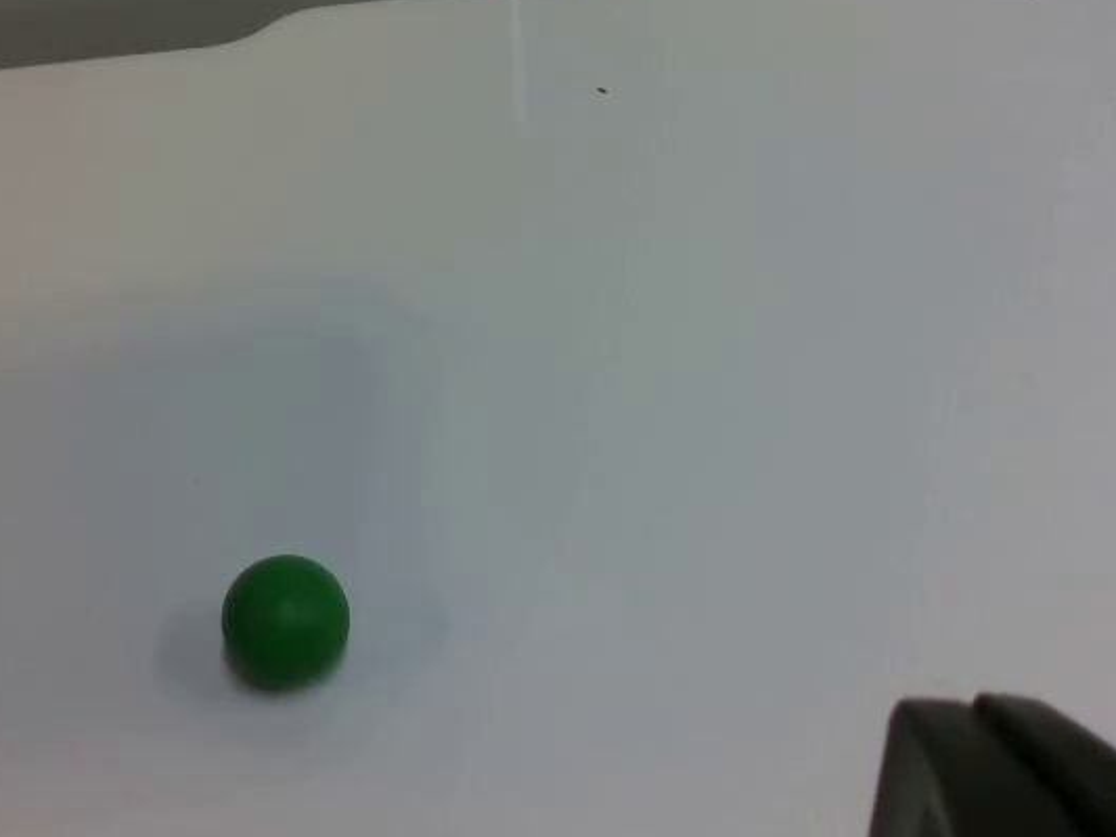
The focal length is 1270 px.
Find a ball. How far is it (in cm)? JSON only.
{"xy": [285, 622], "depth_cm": 42.3}
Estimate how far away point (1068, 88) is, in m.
0.64
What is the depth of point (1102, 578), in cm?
45.2
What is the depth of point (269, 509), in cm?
49.9
